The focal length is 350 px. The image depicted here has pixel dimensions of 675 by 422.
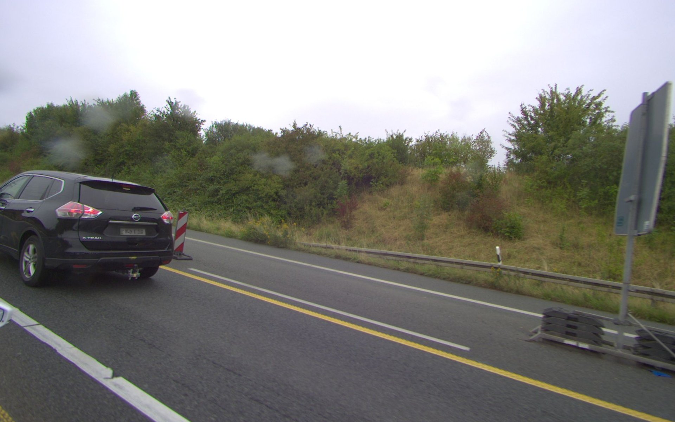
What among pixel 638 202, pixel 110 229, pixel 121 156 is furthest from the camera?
pixel 121 156

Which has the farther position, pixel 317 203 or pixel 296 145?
pixel 296 145

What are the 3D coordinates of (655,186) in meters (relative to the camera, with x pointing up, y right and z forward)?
(0.46, 4.44, 4.87)

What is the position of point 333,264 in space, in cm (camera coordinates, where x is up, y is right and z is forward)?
(-143, -20, 1160)

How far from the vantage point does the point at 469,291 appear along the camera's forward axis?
975 cm

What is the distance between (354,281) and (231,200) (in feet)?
52.1

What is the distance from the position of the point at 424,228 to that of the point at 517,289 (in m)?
6.87

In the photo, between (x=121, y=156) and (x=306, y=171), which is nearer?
(x=306, y=171)

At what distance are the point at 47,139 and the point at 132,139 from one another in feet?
91.8

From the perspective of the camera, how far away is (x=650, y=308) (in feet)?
29.6

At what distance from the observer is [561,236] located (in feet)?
48.6

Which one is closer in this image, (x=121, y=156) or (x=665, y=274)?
(x=665, y=274)

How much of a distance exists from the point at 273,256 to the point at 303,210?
922cm

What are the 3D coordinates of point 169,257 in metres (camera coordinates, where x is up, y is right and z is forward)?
(-0.55, -2.61, 5.35)

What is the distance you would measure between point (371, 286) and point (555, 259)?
9467 millimetres

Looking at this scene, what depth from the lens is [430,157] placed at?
25.7m

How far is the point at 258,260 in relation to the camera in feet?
34.5

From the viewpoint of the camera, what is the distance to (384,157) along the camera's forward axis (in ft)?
82.5

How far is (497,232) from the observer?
16503 mm

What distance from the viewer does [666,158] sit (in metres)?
4.61

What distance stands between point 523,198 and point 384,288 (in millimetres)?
13697

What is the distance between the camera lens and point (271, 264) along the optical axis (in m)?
9.88

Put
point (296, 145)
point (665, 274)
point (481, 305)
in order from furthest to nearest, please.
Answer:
point (296, 145) > point (665, 274) > point (481, 305)
